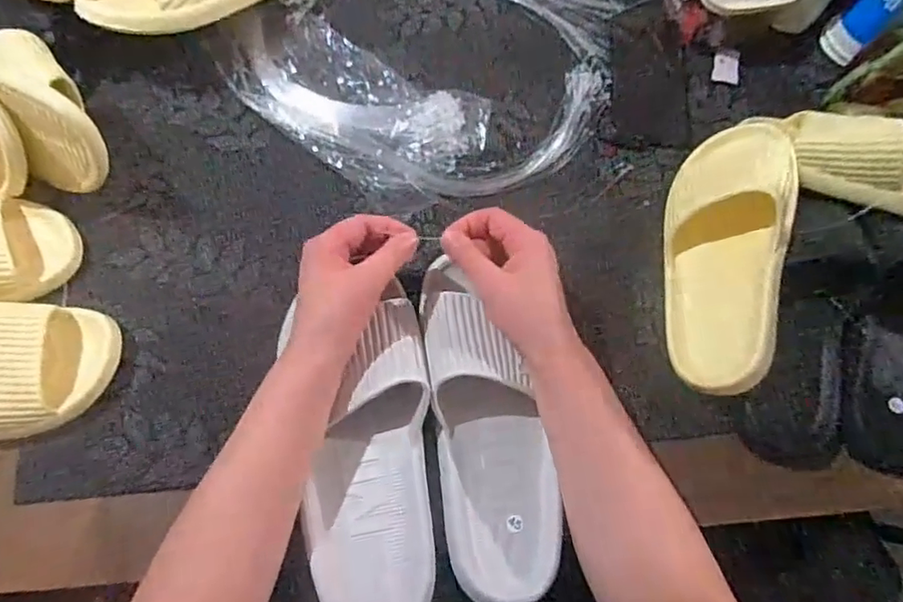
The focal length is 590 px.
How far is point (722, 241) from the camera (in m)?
0.474
